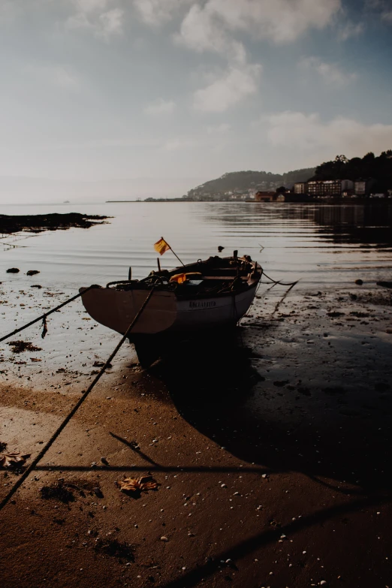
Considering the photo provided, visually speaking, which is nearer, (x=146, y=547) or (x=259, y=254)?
(x=146, y=547)

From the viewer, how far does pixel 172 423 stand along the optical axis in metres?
8.17

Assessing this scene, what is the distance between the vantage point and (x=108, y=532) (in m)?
5.37

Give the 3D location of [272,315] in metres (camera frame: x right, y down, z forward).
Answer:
(3.07, 0.87, 16.38)

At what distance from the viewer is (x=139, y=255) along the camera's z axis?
36875mm

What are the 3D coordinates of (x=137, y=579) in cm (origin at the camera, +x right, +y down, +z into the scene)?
(-68, 329, 473)

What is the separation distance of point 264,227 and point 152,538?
6207 centimetres

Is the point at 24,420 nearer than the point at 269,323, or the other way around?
the point at 24,420

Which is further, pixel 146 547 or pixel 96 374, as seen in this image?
pixel 96 374

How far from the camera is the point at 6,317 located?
15.6 m

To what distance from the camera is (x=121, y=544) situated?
5176 millimetres

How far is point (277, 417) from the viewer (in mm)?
8281

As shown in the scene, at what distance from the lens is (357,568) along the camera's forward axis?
191 inches

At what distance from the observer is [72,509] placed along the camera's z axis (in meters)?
5.77

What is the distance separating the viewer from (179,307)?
34.9ft

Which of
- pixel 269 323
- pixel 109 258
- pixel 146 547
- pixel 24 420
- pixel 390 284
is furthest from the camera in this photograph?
pixel 109 258

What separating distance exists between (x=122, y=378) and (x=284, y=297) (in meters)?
11.5

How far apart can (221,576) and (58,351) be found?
8.75 meters

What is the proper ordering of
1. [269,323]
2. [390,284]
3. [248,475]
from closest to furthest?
[248,475], [269,323], [390,284]

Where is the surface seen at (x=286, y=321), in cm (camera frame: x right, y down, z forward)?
(341, 102, 1546)

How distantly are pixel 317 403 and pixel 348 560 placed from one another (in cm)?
405

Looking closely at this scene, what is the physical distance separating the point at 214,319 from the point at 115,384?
11.5 feet

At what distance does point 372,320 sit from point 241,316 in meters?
5.15
